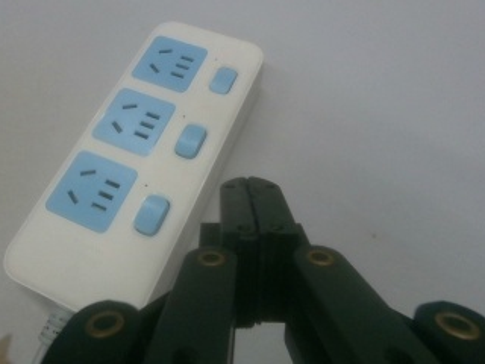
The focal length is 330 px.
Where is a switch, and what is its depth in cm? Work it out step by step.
Pixel: (152, 216)
Opposite edges: (142, 232), (161, 195)
Span in pixels = sqrt((161 - 142)**2 + (232 - 195)**2) = 42 px
True span ~ 1.9 cm
Depth = focal length * true span / span in pixels = 330 * 1.9 / 42 = 14.9 cm
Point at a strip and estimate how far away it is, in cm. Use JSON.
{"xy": [140, 152], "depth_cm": 16.5}
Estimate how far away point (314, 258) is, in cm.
7.4
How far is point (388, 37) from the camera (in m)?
0.229
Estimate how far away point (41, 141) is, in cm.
20.3
